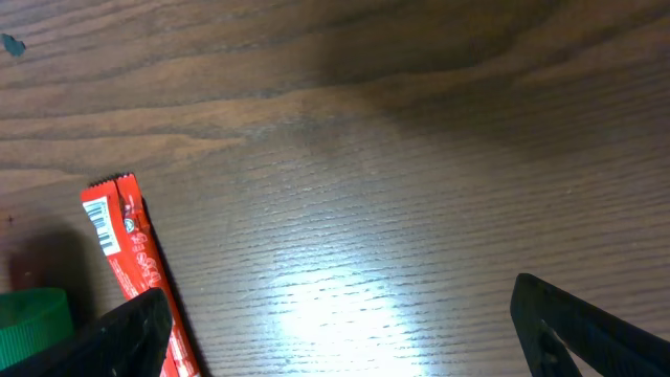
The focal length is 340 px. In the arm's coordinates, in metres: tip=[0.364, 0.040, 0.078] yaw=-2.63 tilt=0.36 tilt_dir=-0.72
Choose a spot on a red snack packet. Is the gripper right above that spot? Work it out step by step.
Red snack packet: at (112, 199)
Where the gripper would land: (353, 238)
Gap right in the image: about -0.139 m
Gap up in the image: about 0.018 m
Image right, in the arm's axes = (cos(yaw), sin(yaw)) = (cos(-2.63), sin(-2.63)) = (-0.872, -0.490)
Image up, in the arm's axes = (-sin(yaw), cos(yaw)) = (0.490, -0.872)
Move = gap right * image right + gap up * image up = -0.139 * (-0.872, -0.490) + 0.018 * (0.490, -0.872) = (0.130, 0.052) m
Goal = tip + move = (0.364, 0.040) + (0.130, 0.052) = (0.494, 0.092) m
Length of the move = sqrt(0.130^2 + 0.052^2) = 0.140 m
Lined up (within 0.02 m)? 0.140 >= 0.02, so no
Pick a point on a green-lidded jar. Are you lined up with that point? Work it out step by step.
Green-lidded jar: at (36, 320)
Where the gripper would land: (353, 238)
Gap right in the image: about -0.164 m
Gap up in the image: about -0.043 m
Image right, in the arm's axes = (cos(yaw), sin(yaw)) = (cos(-2.63), sin(-2.63)) = (-0.872, -0.490)
Image up, in the arm's axes = (-sin(yaw), cos(yaw)) = (0.490, -0.872)
Move = gap right * image right + gap up * image up = -0.164 * (-0.872, -0.490) + (-0.043) * (0.490, -0.872) = (0.122, 0.118) m
Goal = tip + move = (0.364, 0.040) + (0.122, 0.118) = (0.486, 0.158) m
Length of the move = sqrt(0.122^2 + 0.118^2) = 0.170 m
Lined up (within 0.02 m)? 0.170 >= 0.02, so no
